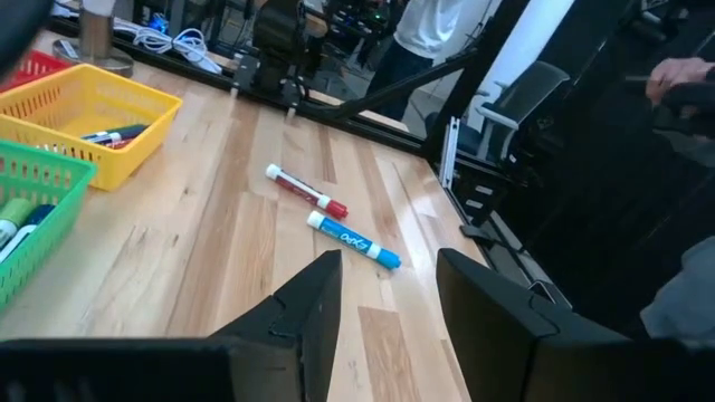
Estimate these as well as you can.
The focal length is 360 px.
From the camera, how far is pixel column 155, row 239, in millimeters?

approximately 330 millimeters

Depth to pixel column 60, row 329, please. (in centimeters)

approximately 24.0 centimeters

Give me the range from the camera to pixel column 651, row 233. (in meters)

approximately 1.838 meters

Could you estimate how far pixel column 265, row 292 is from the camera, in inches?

approximately 13.2 inches

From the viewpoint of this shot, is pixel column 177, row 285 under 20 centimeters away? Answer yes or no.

no

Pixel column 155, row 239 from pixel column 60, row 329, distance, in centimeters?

approximately 10.5 centimeters

